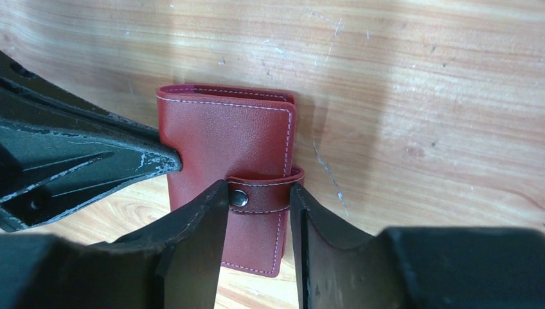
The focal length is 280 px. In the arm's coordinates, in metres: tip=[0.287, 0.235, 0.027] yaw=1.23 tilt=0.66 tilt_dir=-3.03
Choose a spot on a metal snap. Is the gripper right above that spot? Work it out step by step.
Metal snap: pixel (237, 196)
Going straight down, the gripper lands at: (258, 186)
Offset right in the picture ≈ -0.008 m
Offset up in the picture ≈ -0.003 m
Picture right, in the arm's axes = (cos(yaw), sin(yaw)) = (cos(1.23), sin(1.23)) = (0.334, 0.942)
Picture up, in the arm's axes = (-sin(yaw), cos(yaw)) = (-0.942, 0.334)
Move = offset right × picture right + offset up × picture up = -0.008 × (0.334, 0.942) + (-0.003) × (-0.942, 0.334) = (0.000, -0.009) m
Goal = tip + move = (0.287, 0.235) + (0.000, -0.009) = (0.287, 0.226) m
Distance to move = √(0.000² + (-0.009)²) = 0.009 m
Lined up (within 0.02 m)? 0.009 < 0.02, so yes
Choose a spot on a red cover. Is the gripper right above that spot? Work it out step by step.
Red cover: pixel (227, 125)
Going straight down, the gripper lands at: (258, 186)
Offset right in the picture ≈ -0.013 m
Offset up in the picture ≈ 0.034 m
Picture right, in the arm's axes = (cos(yaw), sin(yaw)) = (cos(1.23), sin(1.23)) = (0.334, 0.942)
Picture up, in the arm's axes = (-sin(yaw), cos(yaw)) = (-0.942, 0.334)
Move = offset right × picture right + offset up × picture up = -0.013 × (0.334, 0.942) + 0.034 × (-0.942, 0.334) = (-0.036, -0.001) m
Goal = tip + move = (0.287, 0.235) + (-0.036, -0.001) = (0.251, 0.234) m
Distance to move = √((-0.036)² + (-0.001)²) = 0.036 m
Lined up (within 0.02 m)? 0.036 ≥ 0.02, so no
